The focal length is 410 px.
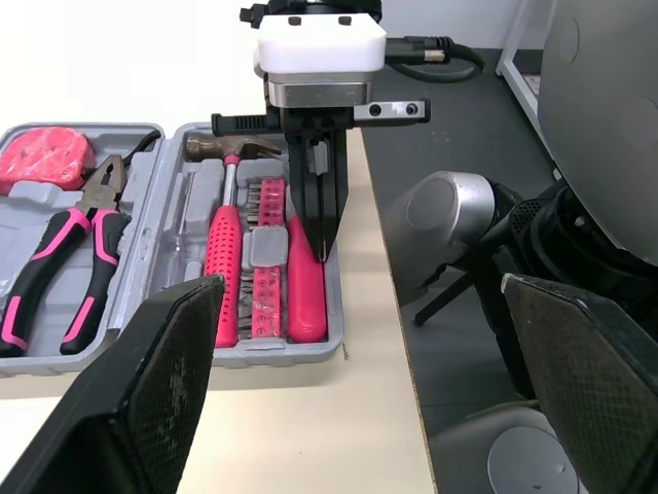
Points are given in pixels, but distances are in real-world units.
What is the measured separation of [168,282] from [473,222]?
0.27 m

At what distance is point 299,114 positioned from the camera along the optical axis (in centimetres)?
19.2

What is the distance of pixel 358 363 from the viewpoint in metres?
0.22

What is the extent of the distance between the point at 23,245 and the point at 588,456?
0.30m

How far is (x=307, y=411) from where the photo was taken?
0.21 meters

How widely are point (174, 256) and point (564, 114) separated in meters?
0.24

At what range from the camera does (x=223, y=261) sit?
24.1cm

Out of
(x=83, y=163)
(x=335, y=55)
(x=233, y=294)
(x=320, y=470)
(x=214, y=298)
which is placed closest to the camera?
(x=214, y=298)

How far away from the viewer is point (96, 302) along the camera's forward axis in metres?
0.22

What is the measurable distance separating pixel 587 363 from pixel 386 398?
0.15 metres

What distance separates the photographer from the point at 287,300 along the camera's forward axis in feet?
0.77

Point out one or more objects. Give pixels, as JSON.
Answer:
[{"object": "hammer", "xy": [218, 268]}]

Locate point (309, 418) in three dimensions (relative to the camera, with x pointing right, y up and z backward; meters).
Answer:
(-0.010, -0.085, -0.205)

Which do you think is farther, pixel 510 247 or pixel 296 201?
pixel 510 247

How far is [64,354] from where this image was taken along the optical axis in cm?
20.7

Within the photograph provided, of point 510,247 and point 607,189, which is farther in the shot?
point 510,247

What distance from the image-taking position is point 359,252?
27.0cm

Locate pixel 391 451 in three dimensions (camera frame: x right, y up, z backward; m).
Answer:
(0.030, -0.098, -0.197)
